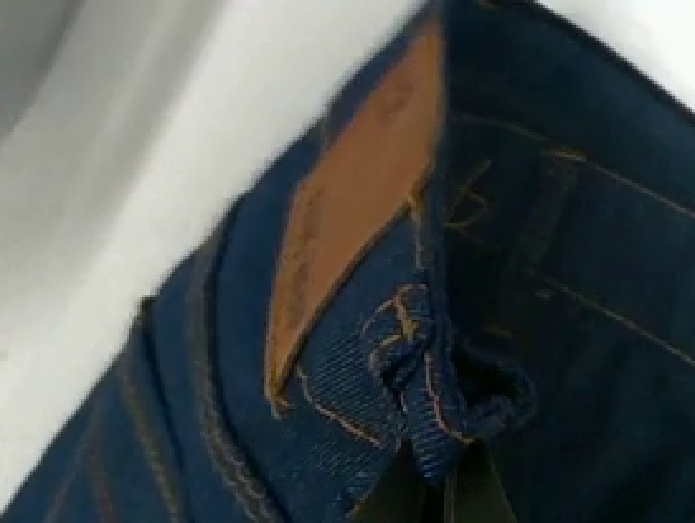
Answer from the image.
Q1. For the surface at (399, 326) and the surface at (130, 311), whose distance to the camera is larger?
A1. The surface at (130, 311)

Q2. For the surface at (145, 151) and the surface at (419, 384), whose distance to the camera is larger?
A2. The surface at (145, 151)

Q3. For the surface at (176, 285) and the surface at (604, 420), whose distance to the camera is larger?
A3. The surface at (176, 285)

